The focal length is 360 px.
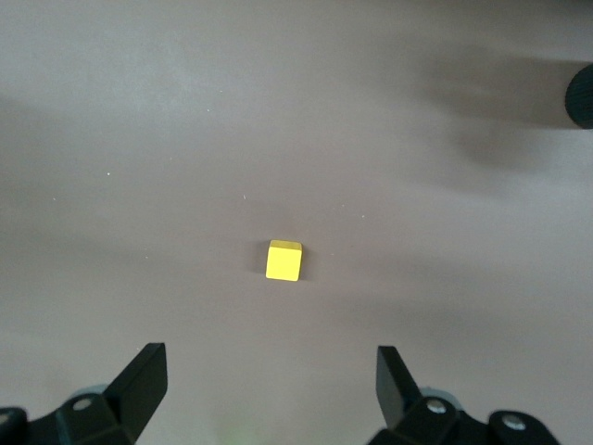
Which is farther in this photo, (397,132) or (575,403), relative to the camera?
(575,403)

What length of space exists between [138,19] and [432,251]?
0.575 metres

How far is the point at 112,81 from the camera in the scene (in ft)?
1.784

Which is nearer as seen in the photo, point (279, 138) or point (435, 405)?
point (435, 405)

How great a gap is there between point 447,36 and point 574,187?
1.003 ft

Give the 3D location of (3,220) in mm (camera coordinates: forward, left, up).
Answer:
(591, 492, 6)

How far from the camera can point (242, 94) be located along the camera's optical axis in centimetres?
54.2

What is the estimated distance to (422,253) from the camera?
58.3 centimetres

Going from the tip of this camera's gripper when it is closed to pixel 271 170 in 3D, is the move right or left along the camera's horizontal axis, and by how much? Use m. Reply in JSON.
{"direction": "left", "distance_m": 0.031}

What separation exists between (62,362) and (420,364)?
2.093 ft

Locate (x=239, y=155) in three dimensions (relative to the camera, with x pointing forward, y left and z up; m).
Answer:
(0.561, 0.093, 0.107)

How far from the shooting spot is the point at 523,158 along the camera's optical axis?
21.61 inches

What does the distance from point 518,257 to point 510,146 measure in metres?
0.180

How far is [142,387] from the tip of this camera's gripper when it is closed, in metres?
0.058

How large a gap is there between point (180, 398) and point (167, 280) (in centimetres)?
22.6

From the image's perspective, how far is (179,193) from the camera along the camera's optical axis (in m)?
0.575

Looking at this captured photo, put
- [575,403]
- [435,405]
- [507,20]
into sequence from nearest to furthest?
[435,405]
[507,20]
[575,403]

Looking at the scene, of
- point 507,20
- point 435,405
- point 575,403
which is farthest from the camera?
point 575,403

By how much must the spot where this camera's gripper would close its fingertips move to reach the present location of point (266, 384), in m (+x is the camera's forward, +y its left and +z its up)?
(0.473, 0.047, -0.226)

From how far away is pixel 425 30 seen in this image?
20.37 inches

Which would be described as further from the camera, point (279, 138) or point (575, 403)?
point (575, 403)

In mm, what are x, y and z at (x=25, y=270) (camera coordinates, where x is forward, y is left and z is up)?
(607, 468, -79)

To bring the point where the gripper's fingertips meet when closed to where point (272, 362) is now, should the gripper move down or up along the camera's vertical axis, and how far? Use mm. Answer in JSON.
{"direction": "down", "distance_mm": 183}

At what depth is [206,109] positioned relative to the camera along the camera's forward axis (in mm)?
548

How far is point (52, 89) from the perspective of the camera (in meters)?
0.548

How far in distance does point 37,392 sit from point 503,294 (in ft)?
2.774

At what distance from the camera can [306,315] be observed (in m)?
0.610
